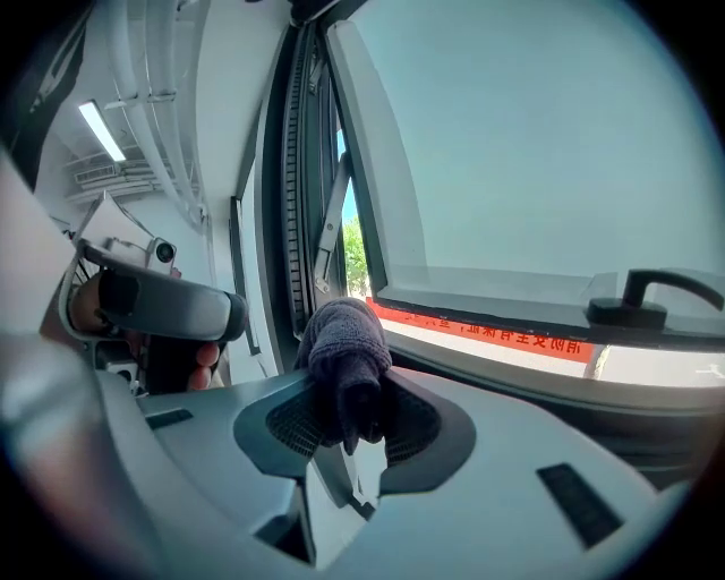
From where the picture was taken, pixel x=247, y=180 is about 111.3 cm away.
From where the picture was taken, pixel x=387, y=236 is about 32.8 cm away.
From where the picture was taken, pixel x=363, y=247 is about 33.2 cm away.
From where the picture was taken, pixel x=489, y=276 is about 21.5 cm away.
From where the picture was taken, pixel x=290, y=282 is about 24.1 cm away.
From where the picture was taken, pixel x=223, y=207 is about 163.7 cm away.
